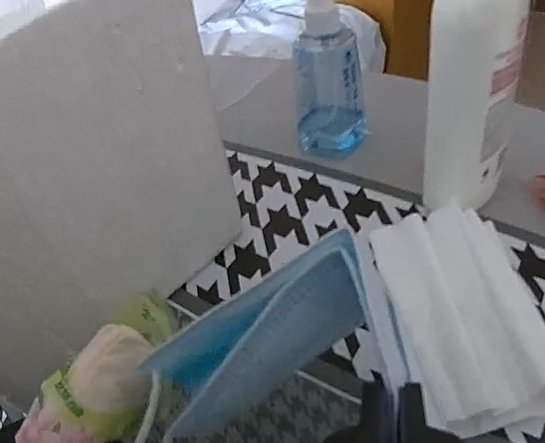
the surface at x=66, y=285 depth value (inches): 7.4
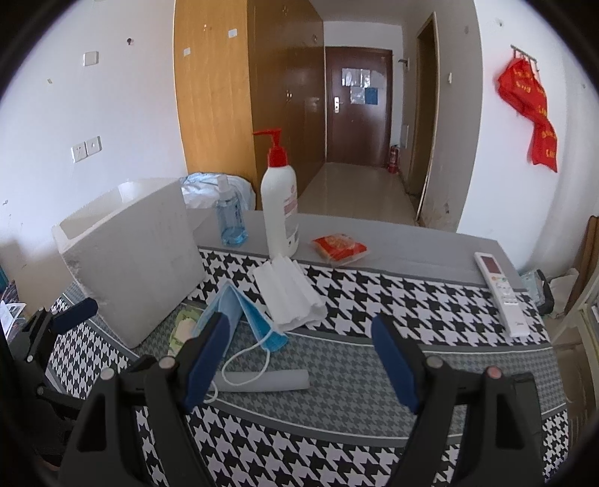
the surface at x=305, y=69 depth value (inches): 74.0
